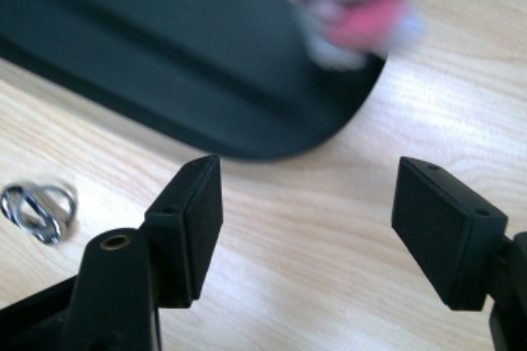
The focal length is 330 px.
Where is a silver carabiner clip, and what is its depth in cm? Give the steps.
Pixel: (47, 225)
Endpoints: (9, 187), (67, 225)
Size in pixels = √((67 − 9)² + (225 − 187)²) = 69 px
True size ≈ 4.6 cm
Distance = focal length × true size / size in pixels = 330 × 4.6 / 69 = 22.0 cm
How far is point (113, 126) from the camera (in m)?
0.210
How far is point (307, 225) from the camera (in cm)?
20.0
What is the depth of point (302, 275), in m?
0.199
